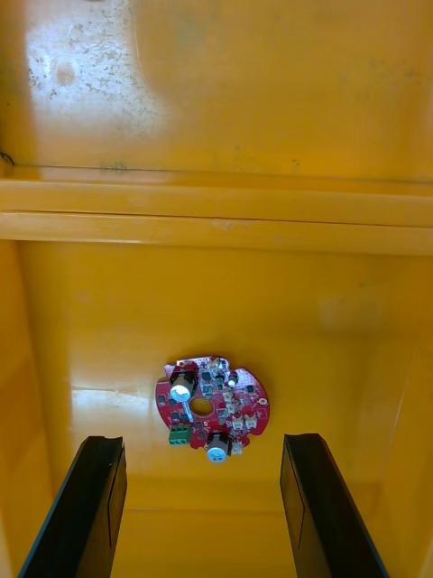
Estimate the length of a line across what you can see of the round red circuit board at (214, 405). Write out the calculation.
Physical size ≈ 8.9 cm
Edges: (165, 379), (263, 432)
Size in pixels = √((263 − 165)² + (432 − 379)²) = 111 px
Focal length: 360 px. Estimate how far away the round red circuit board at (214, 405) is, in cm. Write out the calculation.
Depth = focal length × physical size ÷ size in pixels = 360 × 8.9 ÷ 111 = 28.9 cm
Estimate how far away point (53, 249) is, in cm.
25.3
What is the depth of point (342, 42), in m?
0.21
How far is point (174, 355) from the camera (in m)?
0.28
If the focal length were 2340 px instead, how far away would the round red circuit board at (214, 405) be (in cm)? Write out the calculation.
Depth = focal length × physical size ÷ size in pixels = 2340 × 8.9 ÷ 111 = 187.6 cm
